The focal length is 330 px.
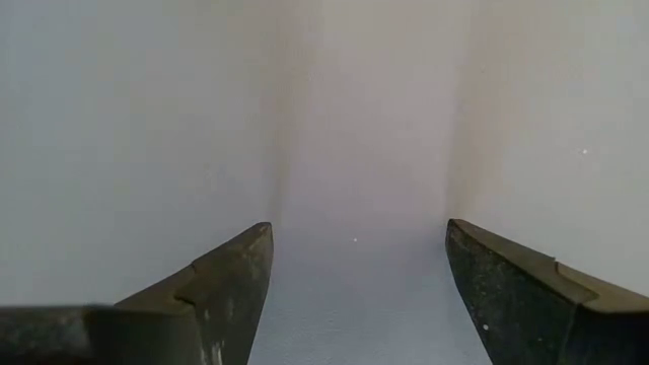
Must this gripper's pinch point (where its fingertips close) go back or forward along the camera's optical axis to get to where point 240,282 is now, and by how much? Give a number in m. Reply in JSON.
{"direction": "back", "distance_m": 0.032}

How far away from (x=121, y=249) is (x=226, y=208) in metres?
0.042

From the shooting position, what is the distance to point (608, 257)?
11.2 centimetres

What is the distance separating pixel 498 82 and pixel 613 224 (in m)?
0.064

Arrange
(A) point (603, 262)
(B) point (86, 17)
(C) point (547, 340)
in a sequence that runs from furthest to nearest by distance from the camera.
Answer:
1. (B) point (86, 17)
2. (A) point (603, 262)
3. (C) point (547, 340)

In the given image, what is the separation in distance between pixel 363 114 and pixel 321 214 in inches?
1.61

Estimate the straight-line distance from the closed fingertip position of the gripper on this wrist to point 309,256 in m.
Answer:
0.019

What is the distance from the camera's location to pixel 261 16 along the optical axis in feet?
0.436

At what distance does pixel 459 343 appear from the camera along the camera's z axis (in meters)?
0.110

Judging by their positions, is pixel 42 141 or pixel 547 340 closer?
pixel 547 340

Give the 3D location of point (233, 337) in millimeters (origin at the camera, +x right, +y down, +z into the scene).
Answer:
(-20, 35, 75)

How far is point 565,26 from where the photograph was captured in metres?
0.126

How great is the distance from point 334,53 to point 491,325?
0.106 meters

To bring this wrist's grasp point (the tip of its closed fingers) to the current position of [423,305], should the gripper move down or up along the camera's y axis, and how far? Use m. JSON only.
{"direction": "down", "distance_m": 0.023}

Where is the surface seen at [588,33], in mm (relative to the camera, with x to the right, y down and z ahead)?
(102, -58, 125)

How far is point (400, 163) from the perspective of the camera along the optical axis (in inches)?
4.76

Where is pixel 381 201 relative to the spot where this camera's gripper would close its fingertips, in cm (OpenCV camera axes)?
(1.1, -1.2, 1.0)

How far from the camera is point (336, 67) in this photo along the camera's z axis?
12.8 cm

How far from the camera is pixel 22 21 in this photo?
138 millimetres

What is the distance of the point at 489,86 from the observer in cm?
12.4

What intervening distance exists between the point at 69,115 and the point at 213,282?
11.3cm

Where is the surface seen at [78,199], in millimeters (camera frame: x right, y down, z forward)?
(-94, 6, 125)

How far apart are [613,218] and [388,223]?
78 millimetres

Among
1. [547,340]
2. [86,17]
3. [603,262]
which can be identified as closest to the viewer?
[547,340]

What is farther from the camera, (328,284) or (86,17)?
(86,17)

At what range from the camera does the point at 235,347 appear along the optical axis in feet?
0.252

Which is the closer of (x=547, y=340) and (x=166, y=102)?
(x=547, y=340)
